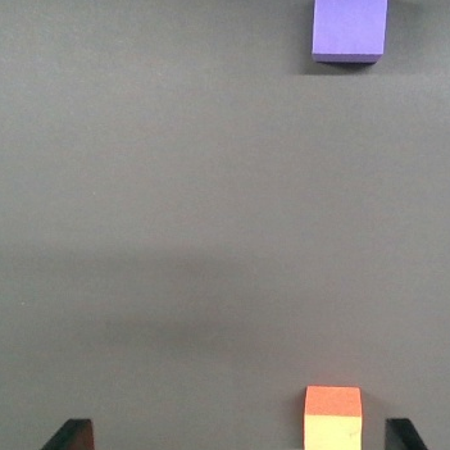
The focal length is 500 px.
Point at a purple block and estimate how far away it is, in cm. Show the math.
Pixel: (351, 5)
Opposite edges: (315, 18), (385, 21)
Apparent span = sqrt((385 - 315)^2 + (21 - 18)^2) = 70 px
True span: about 6.0 cm
Depth = focal length * true span / apparent span = 500 * 6.0 / 70 = 42.9 cm
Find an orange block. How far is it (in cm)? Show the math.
Pixel: (331, 407)
Opposite edges: (304, 426), (360, 426)
Apparent span = 360 - 304 = 56 px
True span: about 6.0 cm
Depth = focal length * true span / apparent span = 500 * 6.0 / 56 = 53.6 cm
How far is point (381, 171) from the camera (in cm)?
50.6
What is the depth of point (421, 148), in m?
0.495
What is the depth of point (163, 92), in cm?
51.5
